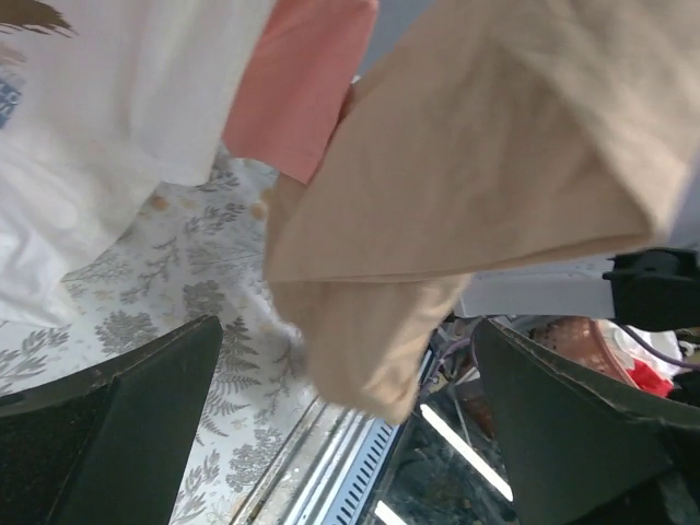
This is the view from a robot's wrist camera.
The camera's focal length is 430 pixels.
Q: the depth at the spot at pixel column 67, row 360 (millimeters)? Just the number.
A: 405
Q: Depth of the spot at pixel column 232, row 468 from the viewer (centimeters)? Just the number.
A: 45.4
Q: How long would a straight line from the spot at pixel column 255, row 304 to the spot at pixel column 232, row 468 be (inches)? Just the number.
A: 7.9
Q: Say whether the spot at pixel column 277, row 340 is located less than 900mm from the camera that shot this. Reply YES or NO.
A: YES
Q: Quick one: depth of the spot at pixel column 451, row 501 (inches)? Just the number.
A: 24.2
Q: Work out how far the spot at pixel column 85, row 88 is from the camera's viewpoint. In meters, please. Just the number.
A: 0.415
